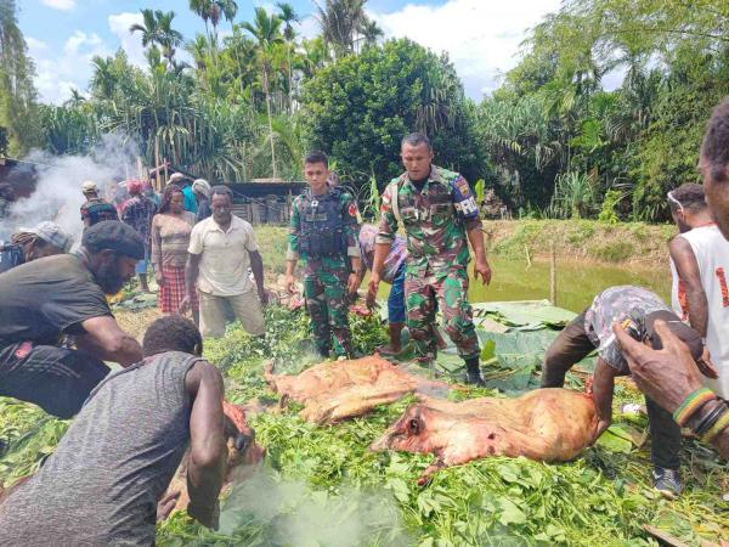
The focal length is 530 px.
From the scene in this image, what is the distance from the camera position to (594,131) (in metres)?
17.6

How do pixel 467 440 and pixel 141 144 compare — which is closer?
pixel 467 440

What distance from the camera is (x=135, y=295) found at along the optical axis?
8758 mm

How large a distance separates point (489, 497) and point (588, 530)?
1.47ft

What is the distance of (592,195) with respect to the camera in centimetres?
1755

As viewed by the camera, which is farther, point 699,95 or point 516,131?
point 516,131

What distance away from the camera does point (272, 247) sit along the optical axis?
13078mm

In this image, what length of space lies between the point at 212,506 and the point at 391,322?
3.19 metres

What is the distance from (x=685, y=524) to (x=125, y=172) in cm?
1888

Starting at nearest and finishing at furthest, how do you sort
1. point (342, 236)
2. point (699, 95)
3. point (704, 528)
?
point (704, 528) → point (342, 236) → point (699, 95)

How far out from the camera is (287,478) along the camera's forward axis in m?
2.69

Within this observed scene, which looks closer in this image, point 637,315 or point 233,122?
point 637,315

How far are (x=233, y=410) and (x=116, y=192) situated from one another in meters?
9.35

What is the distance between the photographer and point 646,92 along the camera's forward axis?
51.8ft

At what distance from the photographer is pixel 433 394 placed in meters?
3.69

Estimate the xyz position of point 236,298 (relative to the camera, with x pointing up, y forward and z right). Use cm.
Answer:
(-26, 557, -136)

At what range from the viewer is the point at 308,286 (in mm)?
5023

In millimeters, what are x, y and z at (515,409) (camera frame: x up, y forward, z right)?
(-763, 2963, 852)

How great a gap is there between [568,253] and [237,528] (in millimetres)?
14683

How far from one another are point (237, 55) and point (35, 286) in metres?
34.5

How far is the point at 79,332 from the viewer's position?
2.91 metres

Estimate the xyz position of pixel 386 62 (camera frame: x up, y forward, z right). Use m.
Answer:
(7.48, 18.66, 0.80)

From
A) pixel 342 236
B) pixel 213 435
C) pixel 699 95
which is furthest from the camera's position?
pixel 699 95
